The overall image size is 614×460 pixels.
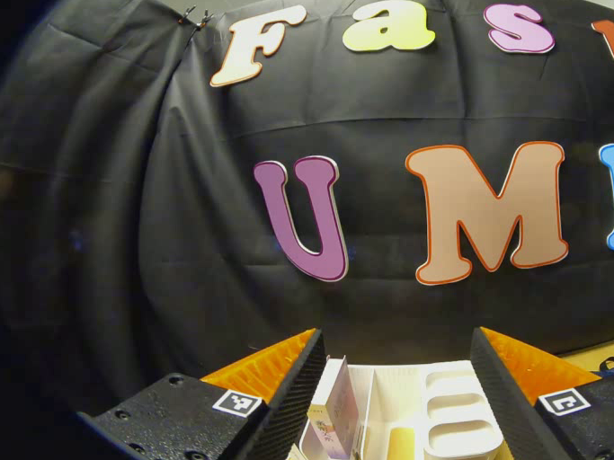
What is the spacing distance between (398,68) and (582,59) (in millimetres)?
503

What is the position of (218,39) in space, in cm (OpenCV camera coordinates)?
(-37.3, -69.9, 75.5)

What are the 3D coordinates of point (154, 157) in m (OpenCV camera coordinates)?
(-0.489, -0.227, 0.775)

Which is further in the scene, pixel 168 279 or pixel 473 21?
pixel 168 279

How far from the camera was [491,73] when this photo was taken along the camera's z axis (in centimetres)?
45.2

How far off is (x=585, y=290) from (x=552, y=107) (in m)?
0.53

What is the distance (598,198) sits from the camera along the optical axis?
39.4 centimetres

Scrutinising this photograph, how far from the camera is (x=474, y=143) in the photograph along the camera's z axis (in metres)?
0.50

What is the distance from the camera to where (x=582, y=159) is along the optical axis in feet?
1.31

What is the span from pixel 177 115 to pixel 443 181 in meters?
0.79

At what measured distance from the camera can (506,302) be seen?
524mm

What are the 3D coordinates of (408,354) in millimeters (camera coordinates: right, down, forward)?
(235, 371, 646)

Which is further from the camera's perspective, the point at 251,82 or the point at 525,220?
the point at 251,82

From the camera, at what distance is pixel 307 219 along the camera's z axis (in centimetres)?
68.1

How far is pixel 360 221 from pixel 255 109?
438mm

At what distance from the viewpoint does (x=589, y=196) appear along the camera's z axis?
0.41 metres

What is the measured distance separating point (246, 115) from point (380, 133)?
37.5 centimetres

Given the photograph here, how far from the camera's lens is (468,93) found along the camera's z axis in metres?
0.49

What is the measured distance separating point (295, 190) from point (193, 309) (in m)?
0.50

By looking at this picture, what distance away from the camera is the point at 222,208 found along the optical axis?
2.486ft
